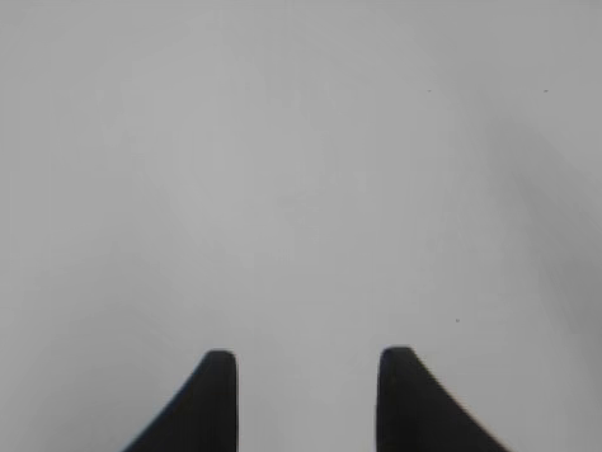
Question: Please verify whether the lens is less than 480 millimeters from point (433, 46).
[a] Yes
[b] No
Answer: b

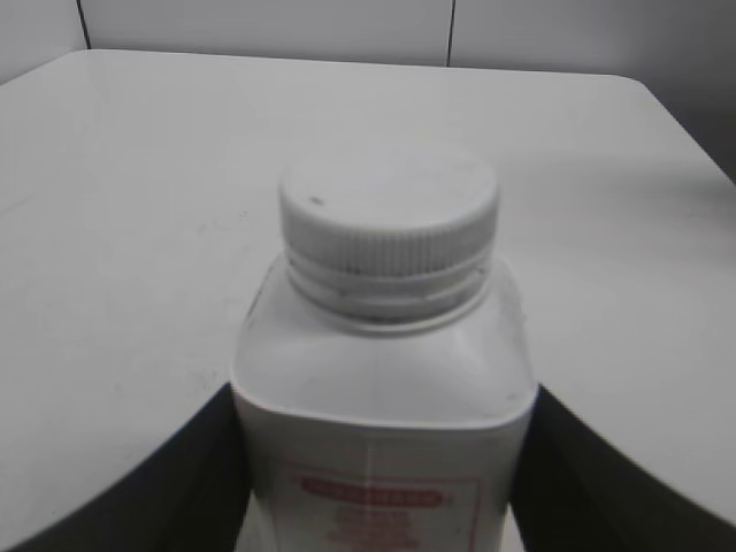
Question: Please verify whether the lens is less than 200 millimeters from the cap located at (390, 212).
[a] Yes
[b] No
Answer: a

